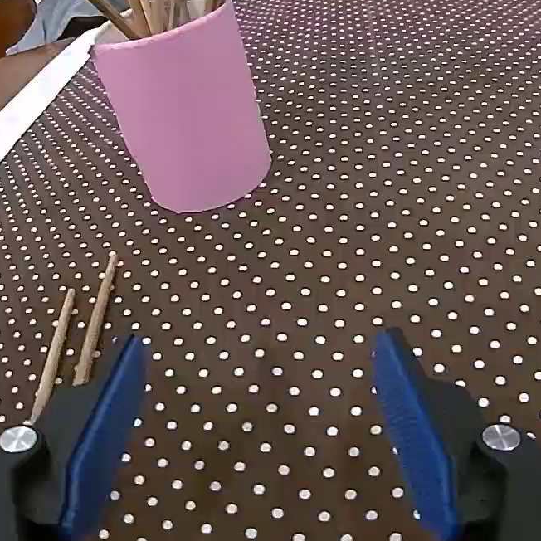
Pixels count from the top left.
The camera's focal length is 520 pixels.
Hit the pink cup from its right side, as seen in the image: would it move toward the picture's middle?
no
To centre the dotted cloth at pixel (494, 179) in the frame, would a right or left pan of the camera help?
right
